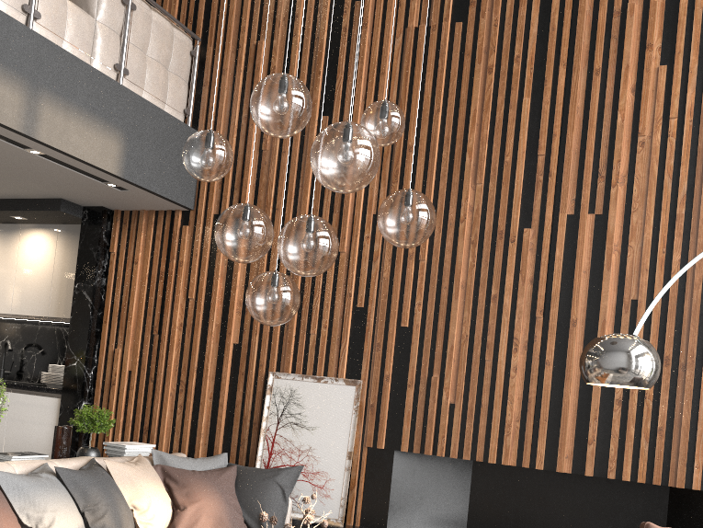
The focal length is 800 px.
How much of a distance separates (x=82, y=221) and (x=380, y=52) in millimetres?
2711

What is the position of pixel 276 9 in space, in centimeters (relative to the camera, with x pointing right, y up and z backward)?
(-58, 190, -635)

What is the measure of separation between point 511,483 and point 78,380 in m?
3.43

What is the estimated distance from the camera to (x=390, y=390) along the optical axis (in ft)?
17.8

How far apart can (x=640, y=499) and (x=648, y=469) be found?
1.64ft

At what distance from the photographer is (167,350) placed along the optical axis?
6169mm

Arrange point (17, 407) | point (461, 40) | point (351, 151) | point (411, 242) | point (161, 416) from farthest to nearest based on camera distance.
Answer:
point (17, 407), point (161, 416), point (461, 40), point (411, 242), point (351, 151)

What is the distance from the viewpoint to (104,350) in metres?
6.38

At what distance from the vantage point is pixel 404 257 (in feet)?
18.3

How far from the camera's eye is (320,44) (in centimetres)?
611

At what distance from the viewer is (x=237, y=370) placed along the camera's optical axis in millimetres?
5904

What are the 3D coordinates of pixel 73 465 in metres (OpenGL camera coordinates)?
(-1.59, -1.15, -4.44)

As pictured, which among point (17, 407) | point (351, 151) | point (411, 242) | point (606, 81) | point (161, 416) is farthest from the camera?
point (17, 407)

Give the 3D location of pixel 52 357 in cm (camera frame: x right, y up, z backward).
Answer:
(-273, -85, -720)

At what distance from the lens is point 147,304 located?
6320 millimetres

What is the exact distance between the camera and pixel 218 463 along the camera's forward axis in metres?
5.30

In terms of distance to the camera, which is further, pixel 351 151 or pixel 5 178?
pixel 5 178

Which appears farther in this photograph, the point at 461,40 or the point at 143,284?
the point at 143,284

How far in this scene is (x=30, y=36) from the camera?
476cm

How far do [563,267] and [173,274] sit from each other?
2.93 metres

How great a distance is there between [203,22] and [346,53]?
4.34 ft

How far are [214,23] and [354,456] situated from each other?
3.54 metres

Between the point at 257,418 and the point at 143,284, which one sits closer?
the point at 257,418
